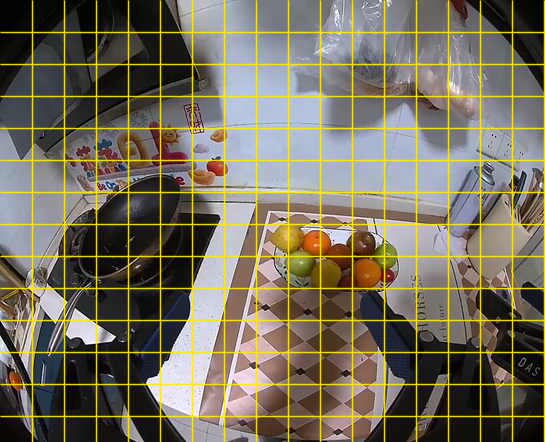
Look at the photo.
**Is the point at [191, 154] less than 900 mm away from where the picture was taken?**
Yep

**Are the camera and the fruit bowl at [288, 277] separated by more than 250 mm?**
Yep

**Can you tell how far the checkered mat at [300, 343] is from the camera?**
344 mm

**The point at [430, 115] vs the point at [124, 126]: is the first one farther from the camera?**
Nope

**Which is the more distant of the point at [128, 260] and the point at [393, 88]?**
The point at [128, 260]

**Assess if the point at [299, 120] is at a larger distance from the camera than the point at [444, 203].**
Nope

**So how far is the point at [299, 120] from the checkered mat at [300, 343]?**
453 mm

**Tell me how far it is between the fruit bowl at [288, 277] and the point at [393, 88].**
428 mm

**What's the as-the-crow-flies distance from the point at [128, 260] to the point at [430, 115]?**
788 mm

